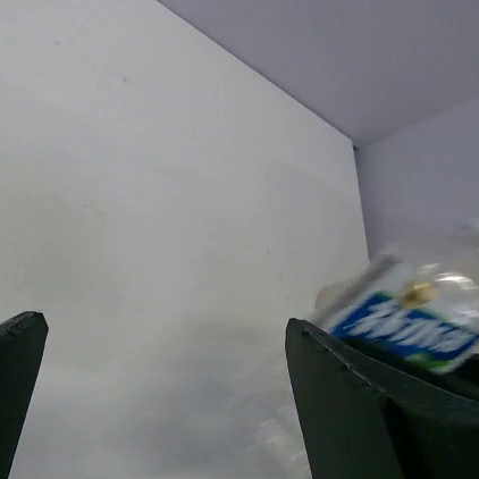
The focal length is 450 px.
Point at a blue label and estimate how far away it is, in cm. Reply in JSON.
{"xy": [423, 339], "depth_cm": 23.2}
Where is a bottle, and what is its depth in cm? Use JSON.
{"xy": [409, 320], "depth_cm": 23.0}
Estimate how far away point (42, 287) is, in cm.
37.0
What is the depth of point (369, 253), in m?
0.838
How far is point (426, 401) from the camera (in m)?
0.078
